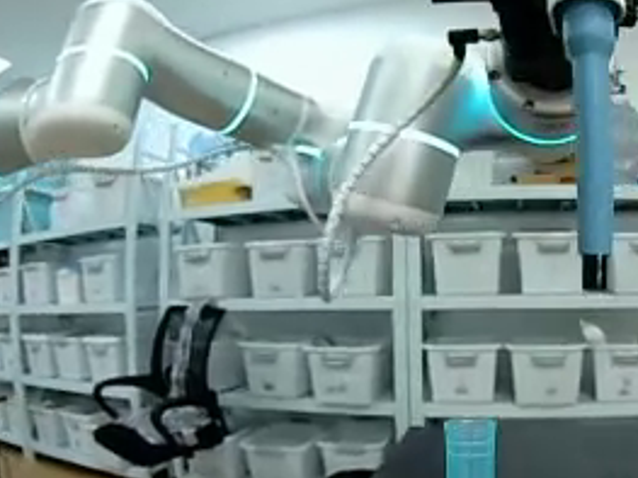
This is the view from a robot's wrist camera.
Q1. At what distance from the camera does the surface at <241, 374> appear in m?
A1. 2.27 m.

Q2. Range to the surface at <90, 462> in m?
A2. 2.54 m.

Q3. Give me the depth of the surface at <78, 212>. Give it in m.
A3. 2.72 m.

Q4. Tell me which of the surface at <241, 190> and the surface at <326, 83> is more distant from the lens.
A4. The surface at <326, 83>.

Q5. Where along the depth axis is the surface at <564, 255>, counting from the camera in m?
A5. 1.73 m.

Q6. the camera and the surface at <188, 253> less than 6 m apart? (Y/N)
A6. Y.

Q7. What's the straight distance from the surface at <241, 190> over to the surface at <90, 462> in m?
A7. 1.73 m.

Q8. If I drew a straight line from the surface at <241, 374> to the surface at <78, 212>, how long would it be in m?
A8. 1.37 m.

